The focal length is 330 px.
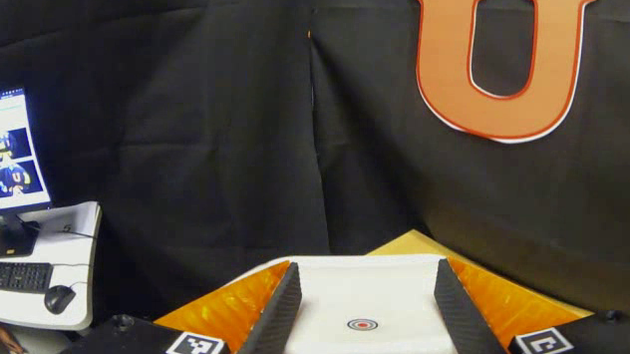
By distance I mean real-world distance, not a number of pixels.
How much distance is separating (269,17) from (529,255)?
0.733 meters

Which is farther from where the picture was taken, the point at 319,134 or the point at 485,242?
the point at 319,134

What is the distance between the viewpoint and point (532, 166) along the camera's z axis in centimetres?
38.6

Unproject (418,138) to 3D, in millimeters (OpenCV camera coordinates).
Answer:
(186, -78, 549)

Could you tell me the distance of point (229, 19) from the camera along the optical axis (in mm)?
585

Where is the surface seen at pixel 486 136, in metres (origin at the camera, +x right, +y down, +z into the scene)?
(0.262, -0.066, 0.434)

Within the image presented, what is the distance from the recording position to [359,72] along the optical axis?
0.579 m

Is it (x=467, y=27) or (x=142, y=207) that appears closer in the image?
(x=467, y=27)

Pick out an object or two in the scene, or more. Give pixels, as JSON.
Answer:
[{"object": "white lid", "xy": [365, 311]}, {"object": "small white desk", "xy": [71, 246]}]

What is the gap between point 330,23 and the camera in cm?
57.8

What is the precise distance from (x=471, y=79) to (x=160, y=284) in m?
1.080

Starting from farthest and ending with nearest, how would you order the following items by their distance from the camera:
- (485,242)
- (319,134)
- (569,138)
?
(319,134)
(485,242)
(569,138)

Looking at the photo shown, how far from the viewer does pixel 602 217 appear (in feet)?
1.011

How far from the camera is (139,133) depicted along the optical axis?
683 mm

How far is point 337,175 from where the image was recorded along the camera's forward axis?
30.41 inches

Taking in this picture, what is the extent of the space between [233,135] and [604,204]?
73.3 cm

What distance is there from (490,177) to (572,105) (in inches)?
7.60

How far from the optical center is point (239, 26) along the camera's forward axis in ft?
1.954
